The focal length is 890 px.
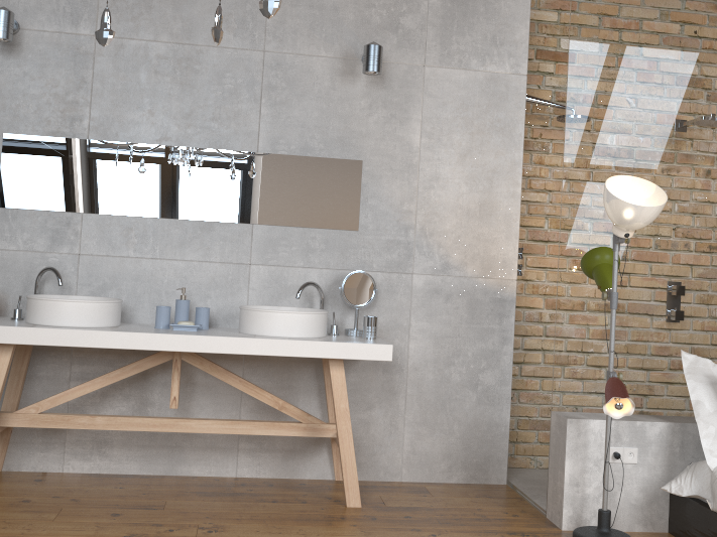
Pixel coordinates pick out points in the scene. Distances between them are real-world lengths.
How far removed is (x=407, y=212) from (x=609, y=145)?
1.12 metres

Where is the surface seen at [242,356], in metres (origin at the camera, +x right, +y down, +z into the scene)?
(-0.60, 0.45, 4.69)

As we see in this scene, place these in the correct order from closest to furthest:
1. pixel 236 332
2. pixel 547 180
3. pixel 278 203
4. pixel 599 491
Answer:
pixel 599 491, pixel 236 332, pixel 278 203, pixel 547 180

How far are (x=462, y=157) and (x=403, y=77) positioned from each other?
21.2 inches

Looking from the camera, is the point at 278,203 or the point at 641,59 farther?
the point at 278,203

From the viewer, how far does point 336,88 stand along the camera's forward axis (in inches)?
187

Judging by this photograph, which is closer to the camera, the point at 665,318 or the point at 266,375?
the point at 665,318

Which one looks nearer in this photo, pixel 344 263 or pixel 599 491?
pixel 599 491

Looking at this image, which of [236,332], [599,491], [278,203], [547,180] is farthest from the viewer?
[547,180]

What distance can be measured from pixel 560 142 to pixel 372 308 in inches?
63.2

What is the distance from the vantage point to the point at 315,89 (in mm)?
4727

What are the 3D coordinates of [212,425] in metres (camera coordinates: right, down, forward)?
(-0.71, 0.76, 4.39)

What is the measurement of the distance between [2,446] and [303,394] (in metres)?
1.51

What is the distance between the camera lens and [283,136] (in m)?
4.71

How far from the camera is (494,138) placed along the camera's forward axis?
485cm

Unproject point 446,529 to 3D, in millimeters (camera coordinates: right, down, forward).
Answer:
(383, 1135, 3951)

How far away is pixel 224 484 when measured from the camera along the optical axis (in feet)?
14.8

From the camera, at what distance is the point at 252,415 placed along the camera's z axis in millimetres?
4692

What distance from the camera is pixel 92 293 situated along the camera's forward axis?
4587mm

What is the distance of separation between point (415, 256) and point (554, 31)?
171 cm

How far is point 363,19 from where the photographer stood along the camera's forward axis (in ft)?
15.6

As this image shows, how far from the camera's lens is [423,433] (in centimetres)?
481

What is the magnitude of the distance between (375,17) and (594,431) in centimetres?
241
